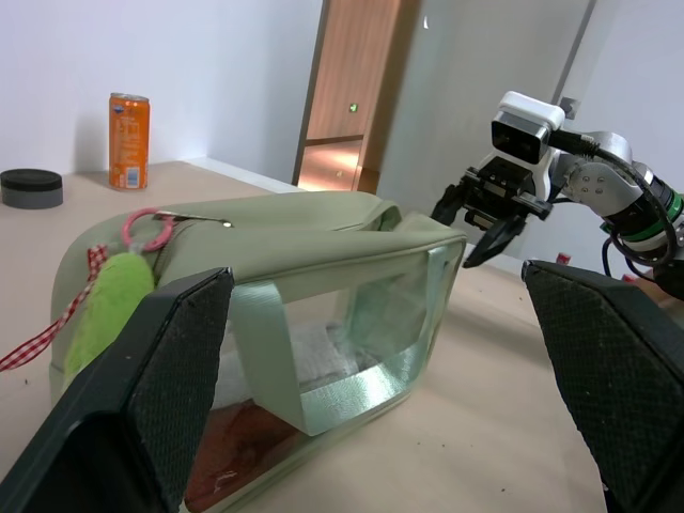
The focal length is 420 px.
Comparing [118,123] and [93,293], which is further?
[118,123]

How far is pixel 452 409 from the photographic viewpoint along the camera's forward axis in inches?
13.77

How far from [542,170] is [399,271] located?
0.599 feet

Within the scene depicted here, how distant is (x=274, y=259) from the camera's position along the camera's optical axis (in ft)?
0.610

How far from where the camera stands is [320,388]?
266 mm

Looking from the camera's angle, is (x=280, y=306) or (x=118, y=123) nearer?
(x=280, y=306)

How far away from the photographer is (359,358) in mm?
308

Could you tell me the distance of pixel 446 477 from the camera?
0.284 meters

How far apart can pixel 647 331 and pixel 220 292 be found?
0.080 meters

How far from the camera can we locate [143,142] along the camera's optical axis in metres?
0.662

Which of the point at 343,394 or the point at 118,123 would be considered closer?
the point at 343,394

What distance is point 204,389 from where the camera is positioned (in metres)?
0.083

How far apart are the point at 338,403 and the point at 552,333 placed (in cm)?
20.2

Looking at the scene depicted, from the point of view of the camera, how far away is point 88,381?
0.194 feet

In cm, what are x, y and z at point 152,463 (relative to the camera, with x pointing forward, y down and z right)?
(6.1, 3.1, -2.9)

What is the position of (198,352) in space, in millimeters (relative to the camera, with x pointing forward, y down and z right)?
(80, 18, -28)

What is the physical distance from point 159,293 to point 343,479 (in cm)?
23.4

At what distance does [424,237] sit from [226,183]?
650 millimetres

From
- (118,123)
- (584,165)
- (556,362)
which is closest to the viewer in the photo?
(556,362)

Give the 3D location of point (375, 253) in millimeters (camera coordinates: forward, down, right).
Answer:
(232, -1, 16)

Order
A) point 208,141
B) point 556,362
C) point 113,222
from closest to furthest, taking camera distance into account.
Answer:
point 556,362, point 113,222, point 208,141

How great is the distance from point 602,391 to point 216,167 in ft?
3.114

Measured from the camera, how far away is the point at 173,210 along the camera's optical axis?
219 mm
